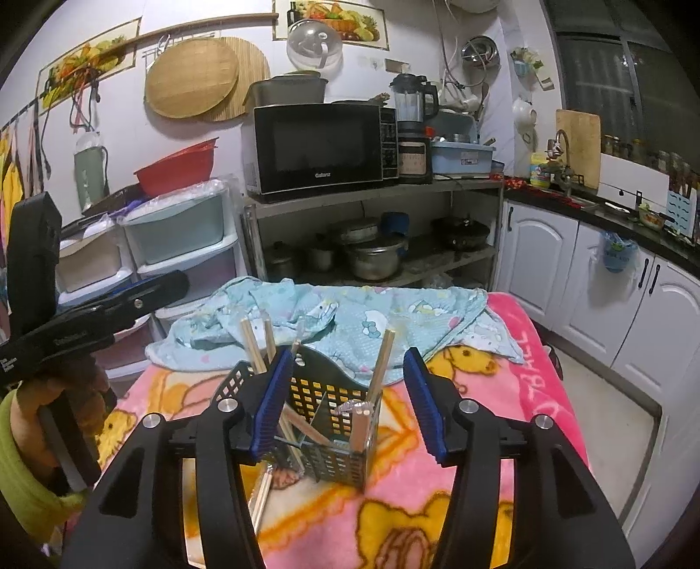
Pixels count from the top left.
Compare the depth of the surface at (449,420) and the pale blue cloth seen at (350,315). Which is farther?

the pale blue cloth seen at (350,315)

Compare the depth of the surface at (521,415) and the surface at (388,101). Which is farther?

the surface at (388,101)

Compare the depth of the surface at (499,103) and the surface at (484,293). Which is farther?

the surface at (499,103)

Compare the depth of the surface at (253,456) and the surface at (463,292). Which is farther?

the surface at (463,292)

